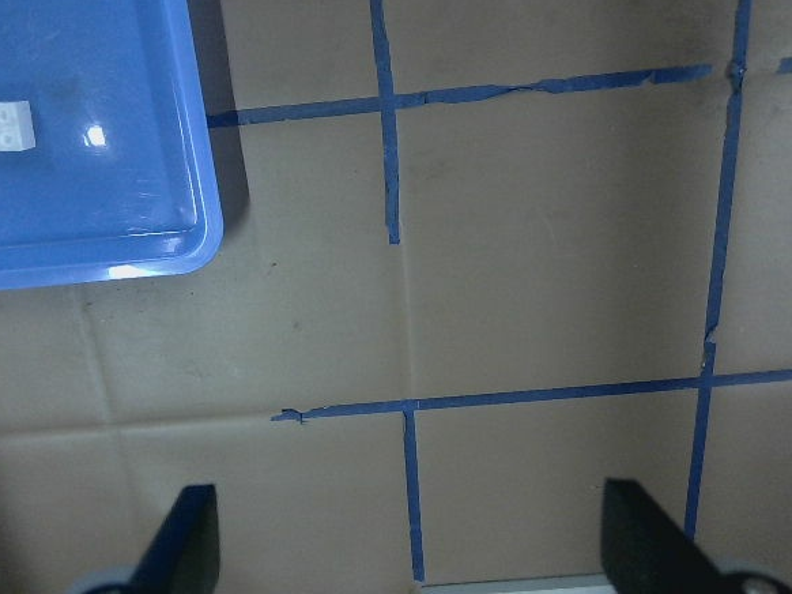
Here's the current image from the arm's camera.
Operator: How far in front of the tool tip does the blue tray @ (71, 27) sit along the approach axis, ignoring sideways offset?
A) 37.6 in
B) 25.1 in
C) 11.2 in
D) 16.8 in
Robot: C
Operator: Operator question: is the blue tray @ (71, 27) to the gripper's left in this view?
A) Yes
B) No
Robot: A
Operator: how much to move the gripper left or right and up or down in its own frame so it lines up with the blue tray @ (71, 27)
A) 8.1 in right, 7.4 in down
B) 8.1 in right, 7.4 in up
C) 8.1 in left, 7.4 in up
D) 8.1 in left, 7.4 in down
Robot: C
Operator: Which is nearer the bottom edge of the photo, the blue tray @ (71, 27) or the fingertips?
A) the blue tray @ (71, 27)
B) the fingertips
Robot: B
